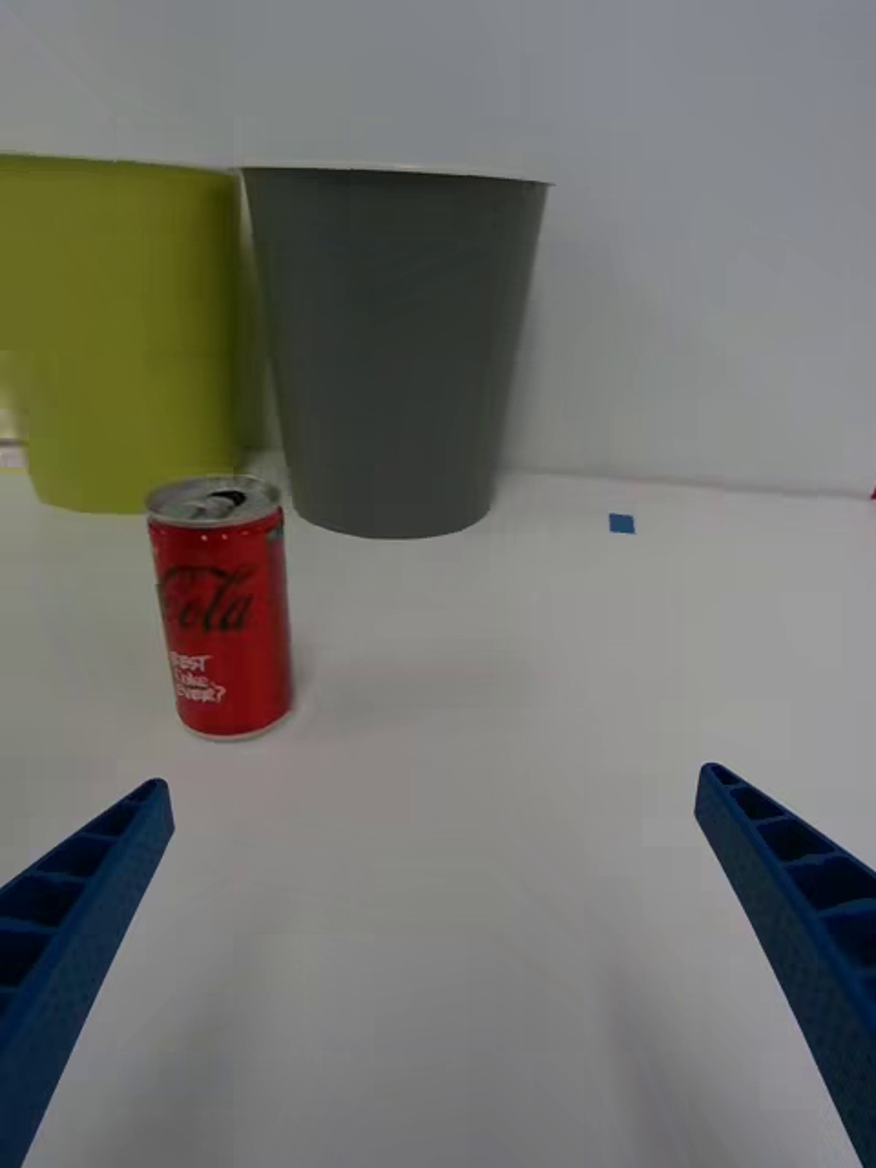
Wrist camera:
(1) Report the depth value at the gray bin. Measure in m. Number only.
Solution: 0.437
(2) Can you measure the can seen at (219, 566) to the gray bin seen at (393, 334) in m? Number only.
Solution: 0.230
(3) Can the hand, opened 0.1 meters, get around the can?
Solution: yes
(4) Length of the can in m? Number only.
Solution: 0.110
